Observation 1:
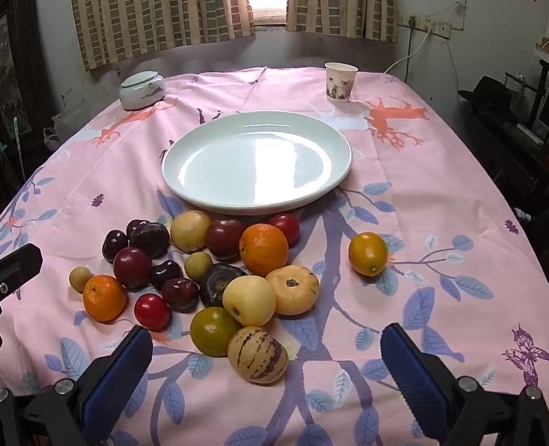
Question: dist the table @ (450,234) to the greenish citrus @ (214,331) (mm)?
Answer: 270 millimetres

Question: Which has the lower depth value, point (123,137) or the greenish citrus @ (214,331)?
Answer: the greenish citrus @ (214,331)

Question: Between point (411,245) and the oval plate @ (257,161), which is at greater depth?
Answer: the oval plate @ (257,161)

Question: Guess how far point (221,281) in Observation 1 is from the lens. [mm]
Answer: 226 millimetres

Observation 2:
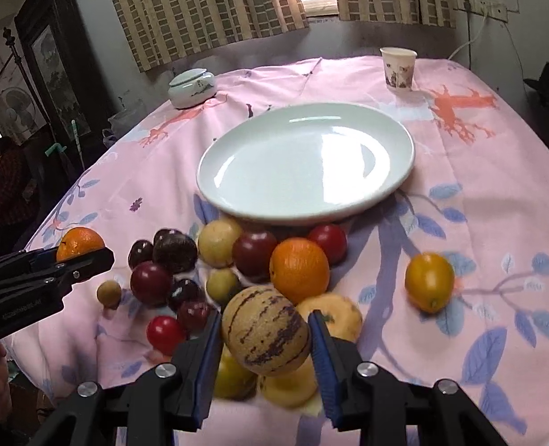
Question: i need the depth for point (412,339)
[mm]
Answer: 157 millimetres

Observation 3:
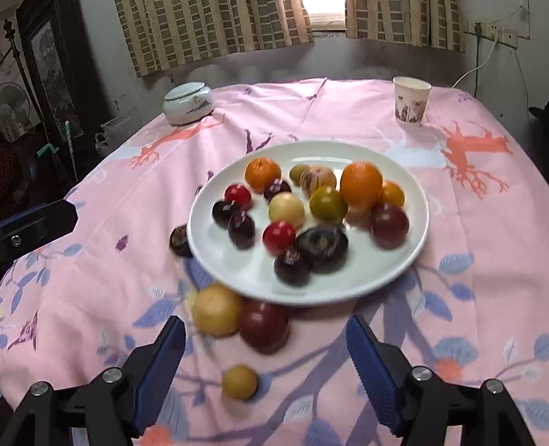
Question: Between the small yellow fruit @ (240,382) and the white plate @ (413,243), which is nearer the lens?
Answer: the small yellow fruit

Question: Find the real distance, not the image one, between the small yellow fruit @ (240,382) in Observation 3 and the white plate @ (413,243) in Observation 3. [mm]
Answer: 186 millimetres

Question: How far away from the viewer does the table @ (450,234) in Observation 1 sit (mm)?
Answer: 271 millimetres

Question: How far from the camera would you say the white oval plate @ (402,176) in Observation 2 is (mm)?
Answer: 229 millimetres

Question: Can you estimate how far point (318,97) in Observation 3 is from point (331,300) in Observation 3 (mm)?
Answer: 533 millimetres

